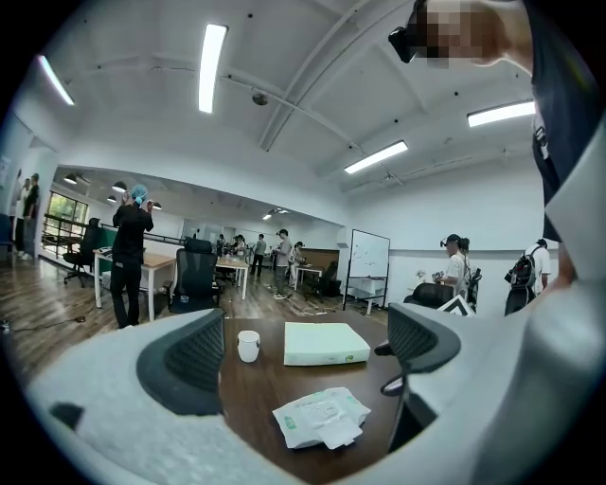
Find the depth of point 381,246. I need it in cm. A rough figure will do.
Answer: 305 cm
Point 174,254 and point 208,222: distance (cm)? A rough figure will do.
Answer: 268 cm
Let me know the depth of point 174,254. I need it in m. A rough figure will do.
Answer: 2.01 m
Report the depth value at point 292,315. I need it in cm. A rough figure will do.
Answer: 238 cm
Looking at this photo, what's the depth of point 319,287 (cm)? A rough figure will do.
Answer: 375 cm
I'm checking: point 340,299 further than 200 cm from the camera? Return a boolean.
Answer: true
